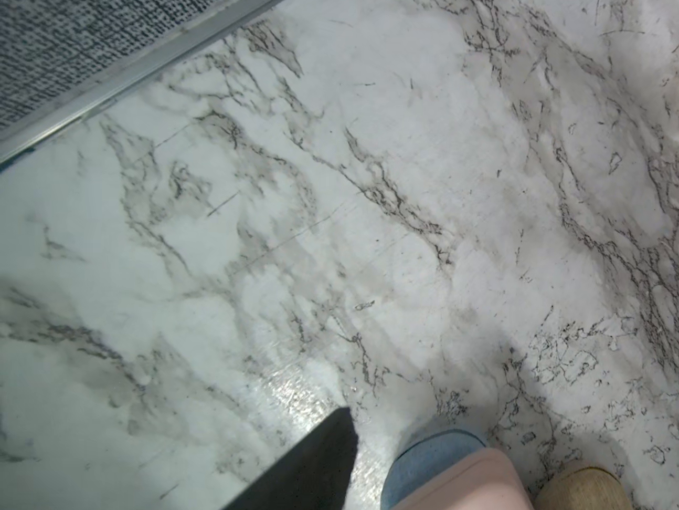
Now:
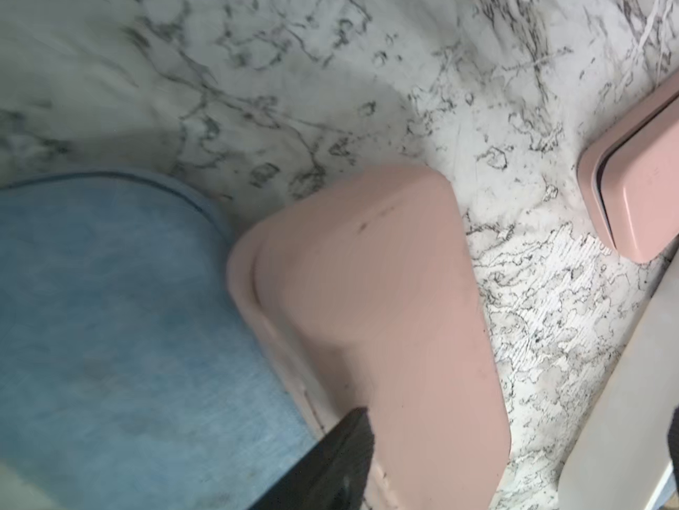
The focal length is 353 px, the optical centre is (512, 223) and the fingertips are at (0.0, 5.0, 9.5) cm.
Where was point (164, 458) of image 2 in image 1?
out of view
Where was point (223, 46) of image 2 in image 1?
[533, 372]
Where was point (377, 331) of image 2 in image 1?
out of view
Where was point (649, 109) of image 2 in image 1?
out of view
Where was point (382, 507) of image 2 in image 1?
out of view
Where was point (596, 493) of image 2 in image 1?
out of view
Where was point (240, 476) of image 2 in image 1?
out of view
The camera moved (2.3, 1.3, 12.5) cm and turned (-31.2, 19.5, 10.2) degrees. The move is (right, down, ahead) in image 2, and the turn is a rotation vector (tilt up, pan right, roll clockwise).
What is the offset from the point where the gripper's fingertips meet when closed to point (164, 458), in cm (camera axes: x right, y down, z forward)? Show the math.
Match in image 1: out of view, so can't triangulate
Depth by eye ≈ 9.8 cm
Right of the camera ≈ -9.7 cm
Down from the camera ≈ 6.1 cm
From the fingertips = (right, down, depth) − fingertips = (-9.7, 6.1, 9.8) − (0.0, 5.0, 9.5) = (-9.7, 1.1, 0.3) cm
Between the fingers? no
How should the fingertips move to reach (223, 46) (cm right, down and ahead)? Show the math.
Match in image 1: (533, 372)
Lens distortion: small
Without the rotation = (533, 372) rotated by (31.2, -19.5, -10.2) degrees = (419, 177)
Shift in x = 419 − 223 = 196 px
Pixels from centre = 419 − 512 = -93 px
Depth = (focal length × move right − pixels from centre × move ahead) ÷ shift = (353 × 2.3 − (-93) × 12.5) ÷ 196 = (811.9 − (-1162.5)) ÷ 196 = 1974.4 ÷ 196 = 10.1 cm
Right of the camera ≈ -8.3 cm
Down from the camera ≈ -4.8 cm
From the fingertips = (right, down, depth) − fingertips = (-8.3, -4.8, 10.1) − (0.0, 5.0, 9.5) = (-8.3, -9.8, 0.6) cm
Between the fingers? no
